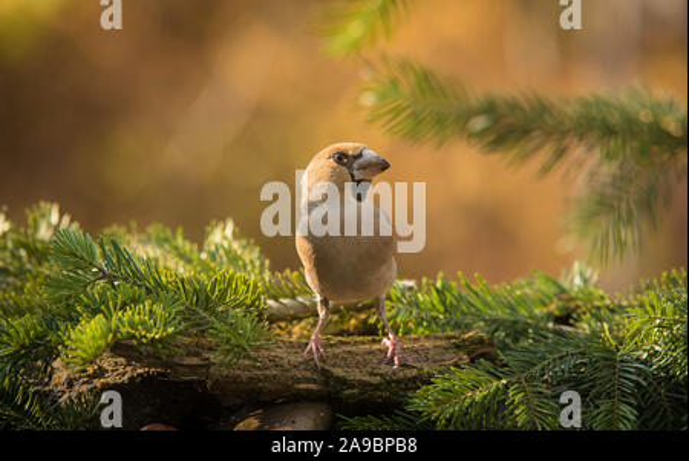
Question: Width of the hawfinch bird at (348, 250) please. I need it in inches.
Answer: Maybe 2.7 in.

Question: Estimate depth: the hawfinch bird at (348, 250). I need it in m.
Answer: Around 0.708 m.

